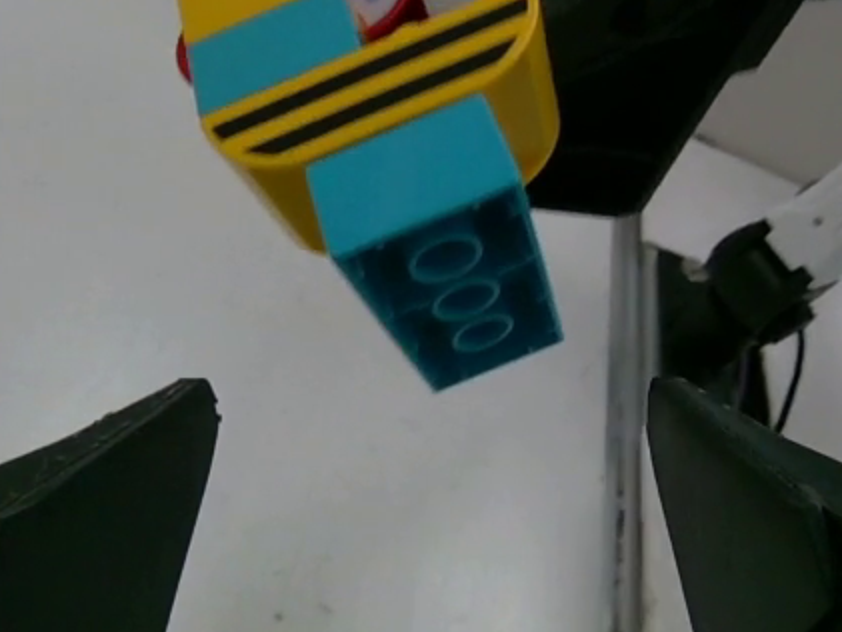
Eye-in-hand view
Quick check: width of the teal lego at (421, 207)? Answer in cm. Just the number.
3.1

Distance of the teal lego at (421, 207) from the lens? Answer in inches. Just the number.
4.7

